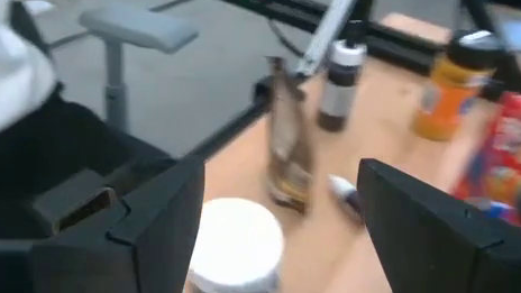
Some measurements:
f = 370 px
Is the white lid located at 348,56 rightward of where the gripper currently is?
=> Yes.
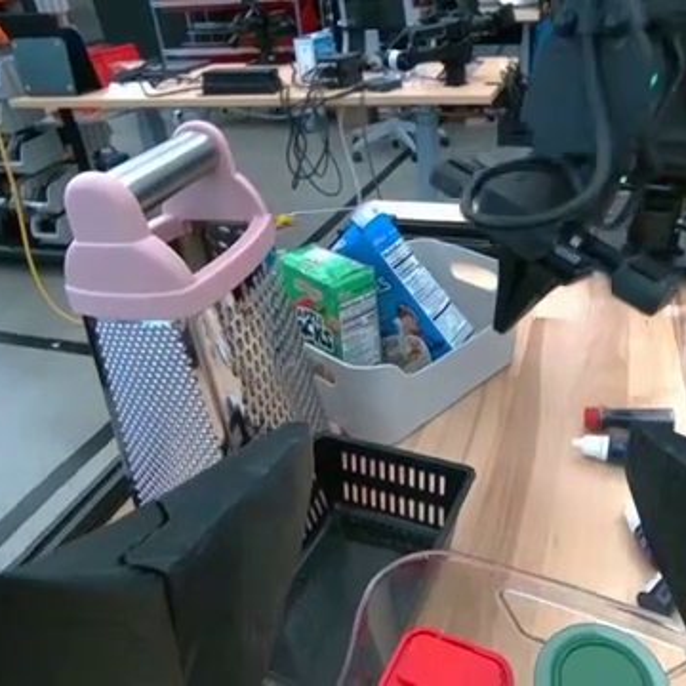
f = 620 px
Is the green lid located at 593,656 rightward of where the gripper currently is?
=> Yes.
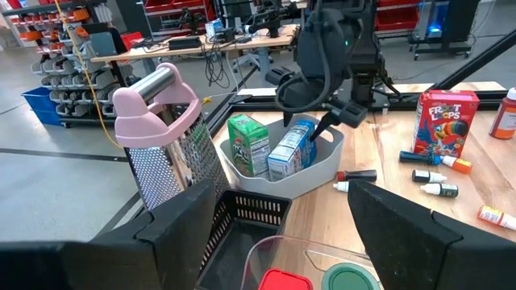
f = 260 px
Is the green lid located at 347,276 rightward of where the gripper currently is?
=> Yes.
